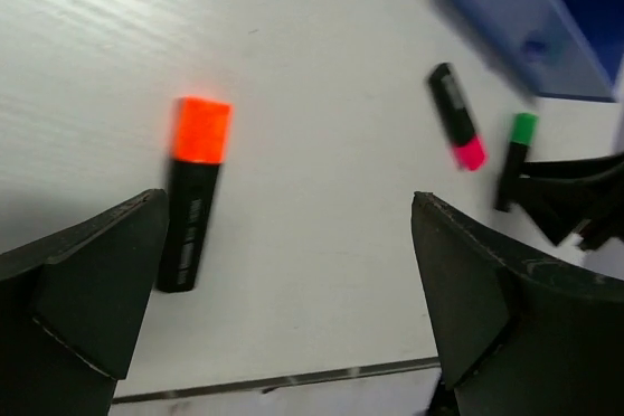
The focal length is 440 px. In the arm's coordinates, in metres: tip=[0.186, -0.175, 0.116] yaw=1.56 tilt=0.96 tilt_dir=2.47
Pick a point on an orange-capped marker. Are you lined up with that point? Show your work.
Orange-capped marker: at (190, 194)
Where the gripper would land if it went straight down: (161, 156)
Error right in the picture ≈ 0.008 m
Error up in the picture ≈ -0.019 m
Picture right, in the arm's axes = (cos(yaw), sin(yaw)) = (cos(1.56), sin(1.56)) = (0.011, 1.000)
Picture up, in the arm's axes = (-sin(yaw), cos(yaw)) = (-1.000, 0.011)
Move = error right × picture right + error up × picture up = 0.008 × (0.011, 1.000) + (-0.019) × (-1.000, 0.011) = (0.019, 0.008) m
Goal = tip + move = (0.186, -0.175) + (0.019, 0.008) = (0.205, -0.167) m
Length of the move = √(0.019² + 0.008²) = 0.021 m
Lined up (within 0.02 m)? 0.021 ≥ 0.02, so no
